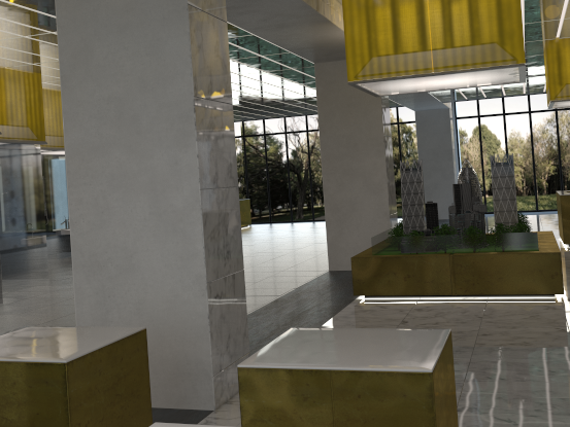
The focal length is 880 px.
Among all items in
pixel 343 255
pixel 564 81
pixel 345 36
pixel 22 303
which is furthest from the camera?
pixel 564 81

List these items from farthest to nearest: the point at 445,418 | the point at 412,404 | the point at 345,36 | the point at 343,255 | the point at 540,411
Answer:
the point at 343,255, the point at 345,36, the point at 540,411, the point at 445,418, the point at 412,404

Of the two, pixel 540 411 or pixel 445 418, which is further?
pixel 540 411

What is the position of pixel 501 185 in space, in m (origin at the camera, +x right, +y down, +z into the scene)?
(4.36, -0.60, 19.14)

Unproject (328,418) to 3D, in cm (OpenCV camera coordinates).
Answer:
(26, 135, 601)

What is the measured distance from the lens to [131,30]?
31.2ft

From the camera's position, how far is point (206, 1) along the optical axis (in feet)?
32.6

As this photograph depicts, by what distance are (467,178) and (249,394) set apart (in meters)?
15.5

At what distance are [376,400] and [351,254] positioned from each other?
17172mm

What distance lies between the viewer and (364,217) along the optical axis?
2292 centimetres

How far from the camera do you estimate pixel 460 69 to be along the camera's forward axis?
16.4 m

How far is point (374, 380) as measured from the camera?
5.92 meters

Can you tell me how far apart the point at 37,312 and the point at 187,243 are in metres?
9.25

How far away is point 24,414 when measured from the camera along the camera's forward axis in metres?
6.59

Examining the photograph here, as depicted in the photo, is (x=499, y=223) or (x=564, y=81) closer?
(x=499, y=223)

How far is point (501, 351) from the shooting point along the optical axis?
40.0ft

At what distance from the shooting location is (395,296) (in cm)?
1761

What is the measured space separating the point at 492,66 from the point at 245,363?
37.4 feet

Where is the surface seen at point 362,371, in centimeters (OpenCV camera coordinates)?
(47, 103, 594)

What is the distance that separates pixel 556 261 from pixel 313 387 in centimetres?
1143

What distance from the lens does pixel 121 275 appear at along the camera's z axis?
381 inches

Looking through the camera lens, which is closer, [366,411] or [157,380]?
[366,411]

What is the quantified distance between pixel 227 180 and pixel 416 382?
4913 millimetres
